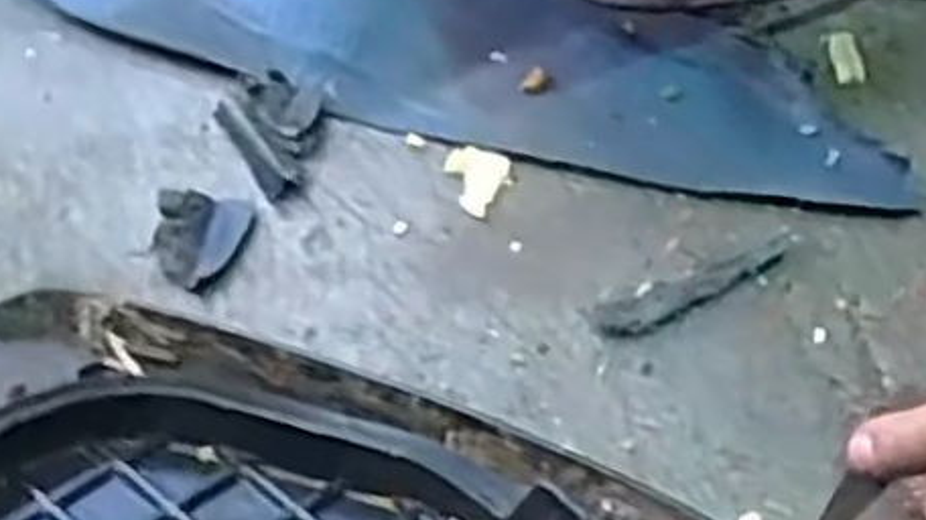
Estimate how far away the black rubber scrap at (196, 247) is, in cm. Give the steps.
Opposite edges: (150, 239), (250, 239)
True size ≈ 4.2 cm
Size in pixels = 250 − 150 = 100 px
Focal length ≈ 1320 px
Depth = focal length × true size / size in pixels = 1320 × 4.2 / 100 = 55.4 cm
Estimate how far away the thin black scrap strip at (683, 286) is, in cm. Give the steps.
Opposite edges: (589, 322), (797, 242)
True size ≈ 9.2 cm
Size in pixels = √((797 − 589)² + (322 − 242)²) = 223 px
Depth = focal length × true size / size in pixels = 1320 × 9.2 / 223 = 54.5 cm
